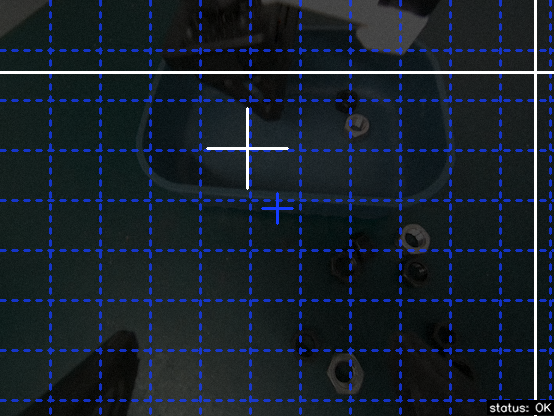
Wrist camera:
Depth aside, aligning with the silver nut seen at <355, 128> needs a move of 10.5 cm to the right and 2.4 cm up.
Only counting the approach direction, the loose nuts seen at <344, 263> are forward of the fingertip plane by 12.2 cm.
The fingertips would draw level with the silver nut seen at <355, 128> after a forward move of 22.4 cm.
